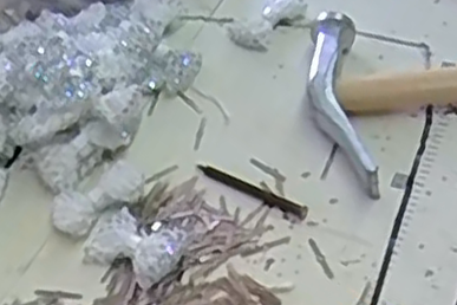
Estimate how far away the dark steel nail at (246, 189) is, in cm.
49.0
